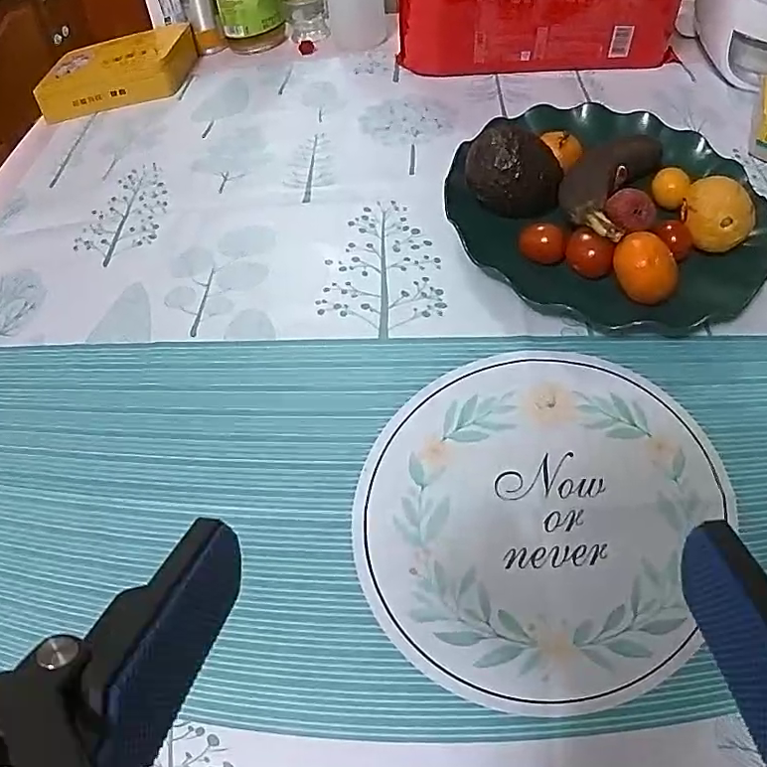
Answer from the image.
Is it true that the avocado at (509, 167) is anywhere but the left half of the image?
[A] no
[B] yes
B

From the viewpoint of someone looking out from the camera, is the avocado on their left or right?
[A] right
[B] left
A

